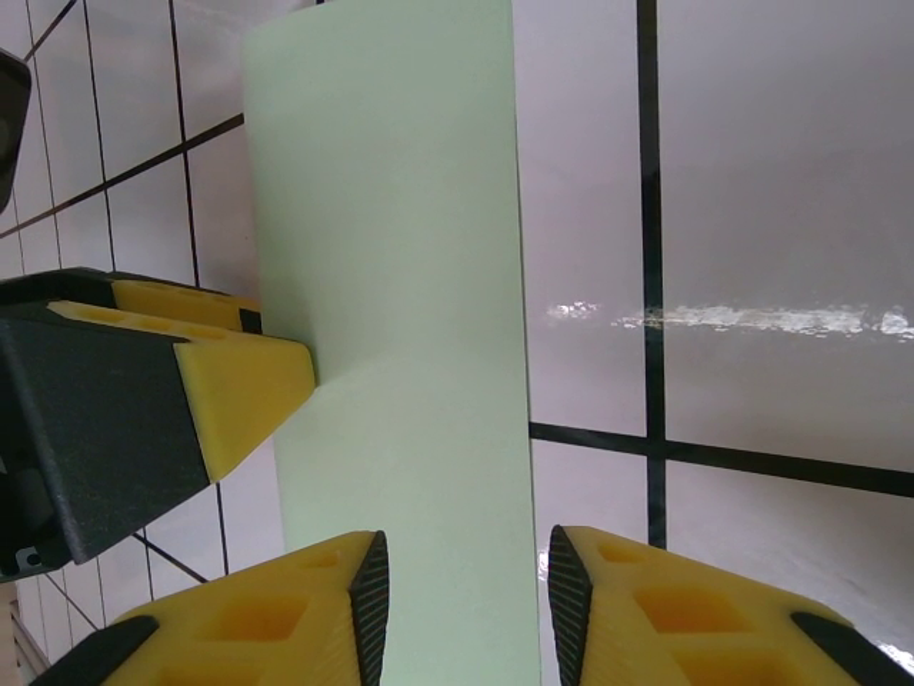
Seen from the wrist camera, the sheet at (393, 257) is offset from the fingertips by 2.0 centimeters left.
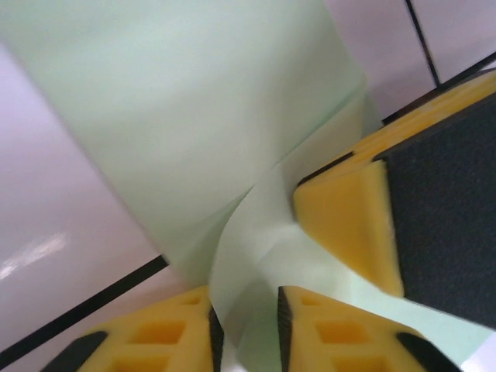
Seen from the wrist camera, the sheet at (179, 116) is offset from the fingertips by 2.2 centimeters left.
